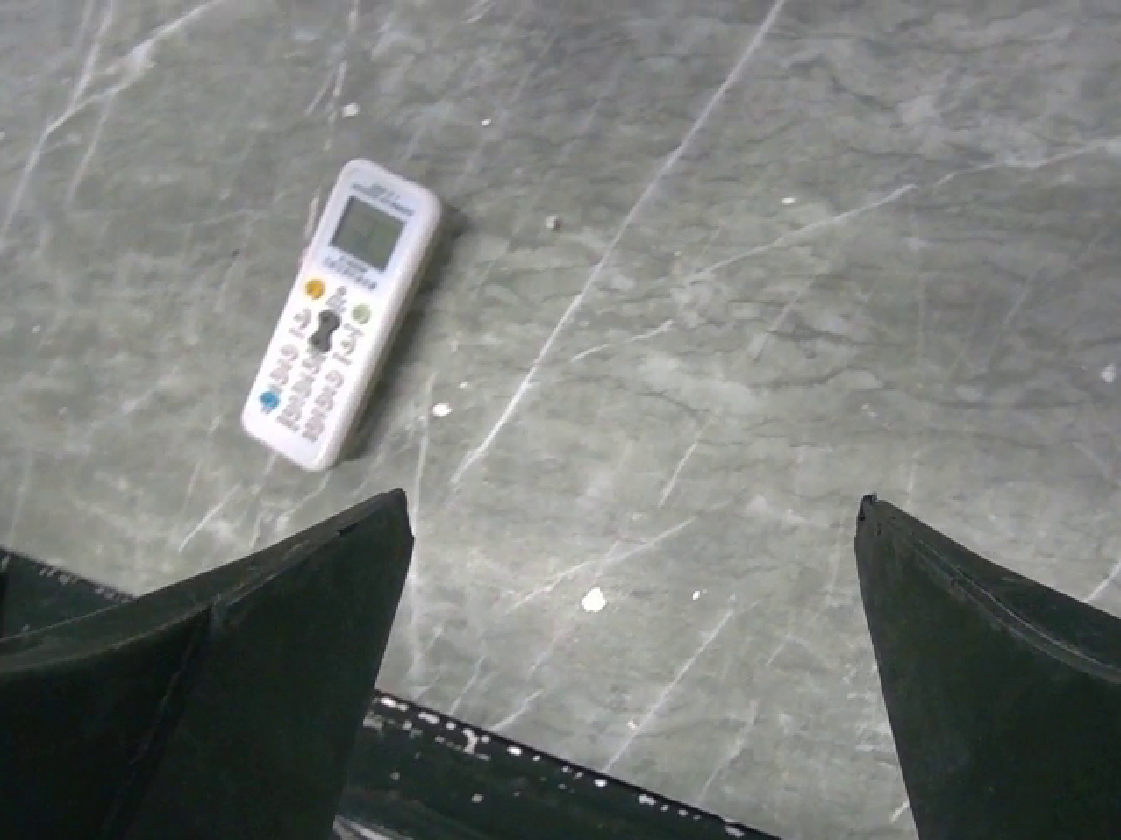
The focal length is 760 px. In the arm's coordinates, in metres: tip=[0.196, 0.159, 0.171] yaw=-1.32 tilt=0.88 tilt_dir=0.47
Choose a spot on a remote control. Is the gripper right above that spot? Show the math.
Remote control: pixel (367, 253)
Where the gripper would land: (749, 457)
Offset right in the image ~ -0.156 m
Offset up in the image ~ 0.085 m
Image right, in the arm's axes = (cos(yaw), sin(yaw)) = (cos(-1.32), sin(-1.32)) = (0.248, -0.969)
Image up, in the arm's axes = (-sin(yaw), cos(yaw)) = (0.969, 0.248)
Move = offset right * image right + offset up * image up = -0.156 * (0.248, -0.969) + 0.085 * (0.969, 0.248) = (0.044, 0.172) m
New position = tip + move = (0.196, 0.159) + (0.044, 0.172) = (0.240, 0.331) m
Length of the move = sqrt(0.044**2 + 0.172**2) = 0.178 m
Lined up (within 0.02 m)? 0.178 >= 0.02, so no
